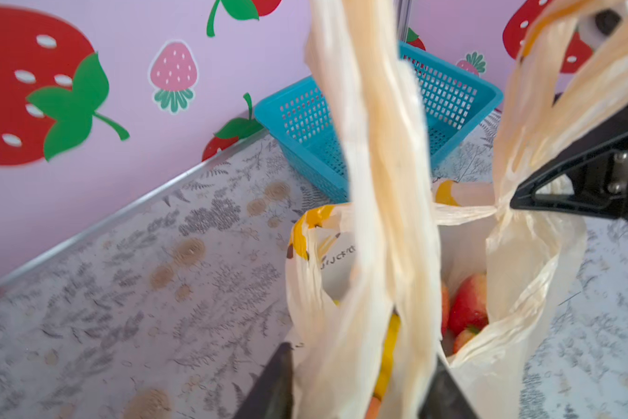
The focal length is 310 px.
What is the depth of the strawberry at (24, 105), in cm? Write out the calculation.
Real size ≈ 16.2 cm
Edge pixels: (24, 9), (24, 163)
Size in the image = 163 − 9 = 154 px
Depth = focal length × real size / size in the image = 310 × 16.2 / 154 = 32.6 cm
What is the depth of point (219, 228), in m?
0.458
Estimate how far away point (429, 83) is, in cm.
62.6
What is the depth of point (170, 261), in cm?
42.1
